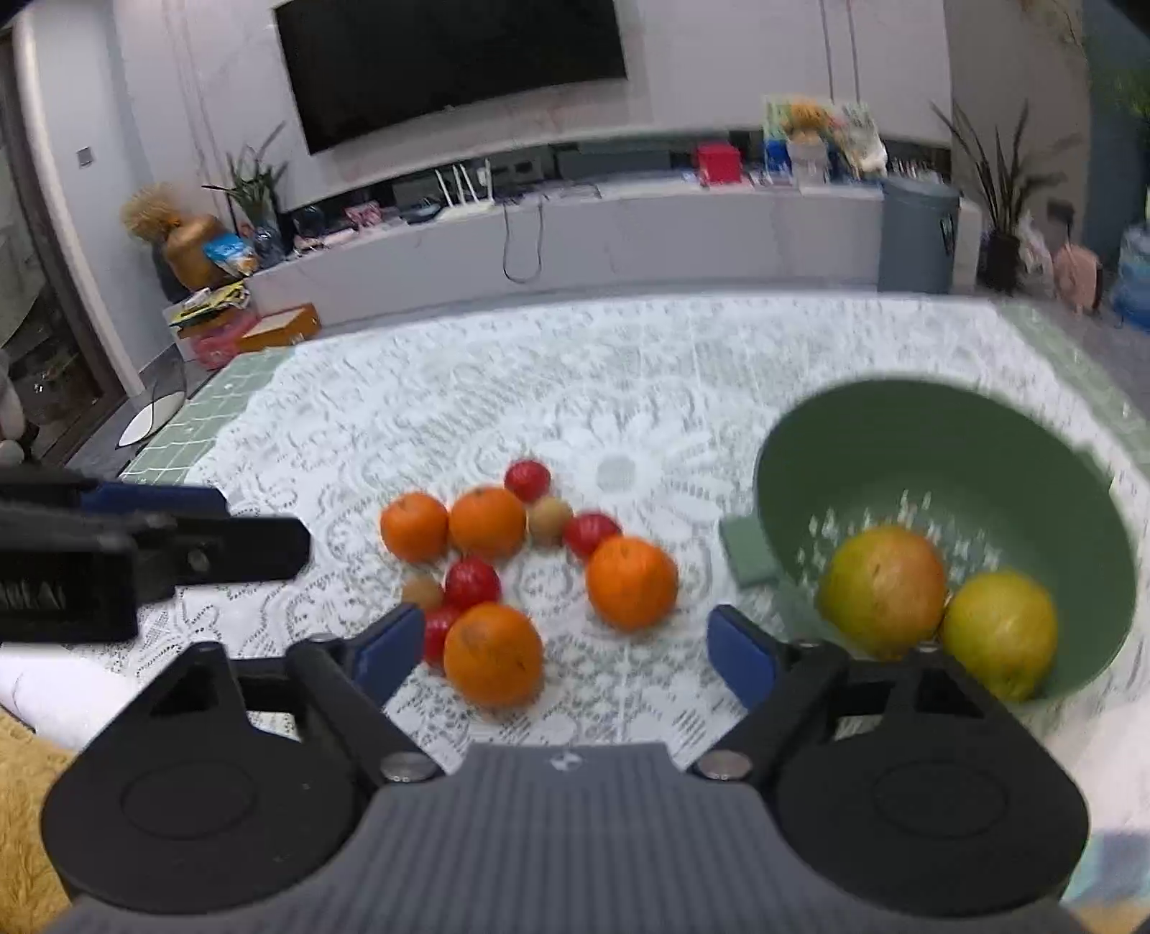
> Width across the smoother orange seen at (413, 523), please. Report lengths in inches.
1.6 inches or so.
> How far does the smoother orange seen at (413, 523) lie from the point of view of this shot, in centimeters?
It's 30.6 centimeters away.
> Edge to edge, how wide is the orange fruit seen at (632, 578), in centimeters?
Just about 4.4 centimeters.
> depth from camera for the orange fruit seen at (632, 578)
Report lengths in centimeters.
It's 24.3 centimeters away.
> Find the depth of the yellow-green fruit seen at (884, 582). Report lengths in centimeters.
About 18.8 centimeters.
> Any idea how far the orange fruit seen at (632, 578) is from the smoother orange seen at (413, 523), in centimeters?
The distance is about 13.7 centimeters.
